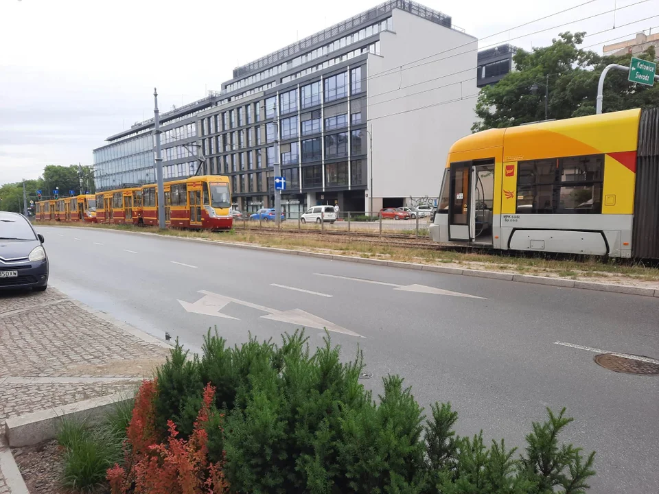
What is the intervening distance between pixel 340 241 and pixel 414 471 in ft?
60.4

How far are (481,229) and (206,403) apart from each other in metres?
12.8

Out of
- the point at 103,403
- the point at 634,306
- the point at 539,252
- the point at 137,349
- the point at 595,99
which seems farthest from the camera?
the point at 595,99

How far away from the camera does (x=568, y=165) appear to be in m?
11.7

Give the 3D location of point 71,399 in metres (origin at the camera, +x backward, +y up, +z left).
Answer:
(-3.98, -1.31, 2.21)

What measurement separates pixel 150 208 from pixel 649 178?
32272mm

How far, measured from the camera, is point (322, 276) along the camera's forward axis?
1164 centimetres

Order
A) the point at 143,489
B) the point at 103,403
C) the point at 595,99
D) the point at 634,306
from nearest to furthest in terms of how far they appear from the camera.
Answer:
the point at 143,489
the point at 103,403
the point at 634,306
the point at 595,99

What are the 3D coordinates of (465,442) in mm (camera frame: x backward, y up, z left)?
(-2164, -909, -634)

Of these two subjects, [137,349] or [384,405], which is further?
[137,349]

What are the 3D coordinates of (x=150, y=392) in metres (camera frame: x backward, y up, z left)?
(-3.08, -0.96, 1.18)

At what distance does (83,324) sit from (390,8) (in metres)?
61.1

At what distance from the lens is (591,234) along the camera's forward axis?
37.0 feet

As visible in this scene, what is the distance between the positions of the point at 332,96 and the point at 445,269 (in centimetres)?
5163

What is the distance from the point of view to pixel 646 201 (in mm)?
10492

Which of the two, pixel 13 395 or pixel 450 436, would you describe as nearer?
pixel 450 436

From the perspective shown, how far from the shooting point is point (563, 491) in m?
1.97

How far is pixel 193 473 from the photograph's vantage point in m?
2.42

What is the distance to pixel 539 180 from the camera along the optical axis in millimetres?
12188

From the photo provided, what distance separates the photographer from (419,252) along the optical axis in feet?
49.0

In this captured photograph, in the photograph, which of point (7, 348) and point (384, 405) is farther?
point (7, 348)

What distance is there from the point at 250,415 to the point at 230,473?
30cm

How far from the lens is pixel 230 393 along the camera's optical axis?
2916mm
